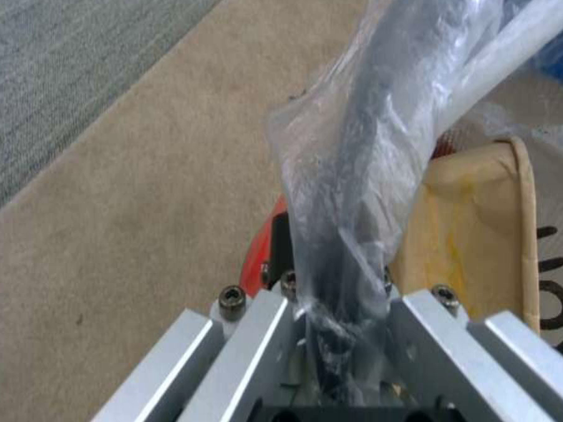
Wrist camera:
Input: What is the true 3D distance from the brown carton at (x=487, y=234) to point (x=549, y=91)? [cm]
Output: About 6.4 cm
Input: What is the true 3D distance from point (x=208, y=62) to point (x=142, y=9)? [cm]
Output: About 19.0 cm
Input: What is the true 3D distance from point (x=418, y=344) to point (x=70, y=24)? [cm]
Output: About 76.0 cm
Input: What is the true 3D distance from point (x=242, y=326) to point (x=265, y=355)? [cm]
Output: About 0.9 cm
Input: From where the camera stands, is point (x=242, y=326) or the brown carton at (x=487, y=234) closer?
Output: Point (x=242, y=326)
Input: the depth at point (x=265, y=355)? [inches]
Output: About 2.9 in
